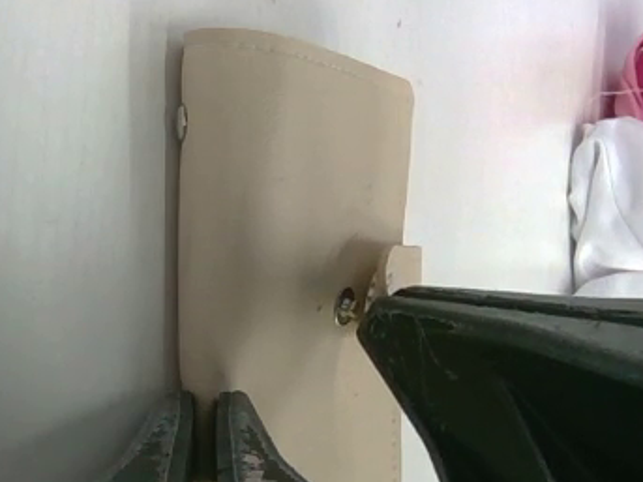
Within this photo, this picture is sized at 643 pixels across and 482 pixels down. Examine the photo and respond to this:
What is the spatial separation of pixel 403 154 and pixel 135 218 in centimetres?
7.6

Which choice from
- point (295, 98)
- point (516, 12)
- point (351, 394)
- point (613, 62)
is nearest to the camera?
point (295, 98)

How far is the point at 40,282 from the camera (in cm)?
11.8

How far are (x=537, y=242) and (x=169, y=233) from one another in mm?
259

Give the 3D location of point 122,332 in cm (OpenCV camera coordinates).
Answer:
(-3.4, 1.6, 13.4)

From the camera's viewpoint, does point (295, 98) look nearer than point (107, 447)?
No

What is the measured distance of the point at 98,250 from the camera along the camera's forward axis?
0.13m

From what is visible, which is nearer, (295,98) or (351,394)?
(295,98)

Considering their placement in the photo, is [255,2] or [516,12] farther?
[516,12]

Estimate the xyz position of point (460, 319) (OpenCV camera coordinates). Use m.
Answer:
(0.023, 0.014, 0.142)

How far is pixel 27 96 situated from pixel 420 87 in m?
0.15

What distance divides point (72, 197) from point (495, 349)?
0.07 metres

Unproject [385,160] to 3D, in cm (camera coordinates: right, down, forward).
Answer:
(1.3, -1.7, 18.3)

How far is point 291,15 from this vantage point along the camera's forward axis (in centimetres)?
18.4

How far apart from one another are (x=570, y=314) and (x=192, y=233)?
0.07 metres

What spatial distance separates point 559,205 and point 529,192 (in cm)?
5.1

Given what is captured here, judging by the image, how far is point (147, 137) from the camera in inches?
5.52

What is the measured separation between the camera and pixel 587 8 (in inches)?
17.80

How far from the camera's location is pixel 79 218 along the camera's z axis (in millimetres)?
125

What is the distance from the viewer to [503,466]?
5.40 inches

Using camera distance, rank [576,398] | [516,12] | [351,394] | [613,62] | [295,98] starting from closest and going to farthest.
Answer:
[576,398]
[295,98]
[351,394]
[516,12]
[613,62]

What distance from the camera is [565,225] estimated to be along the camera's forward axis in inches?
16.37

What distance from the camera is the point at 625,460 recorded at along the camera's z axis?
119 mm
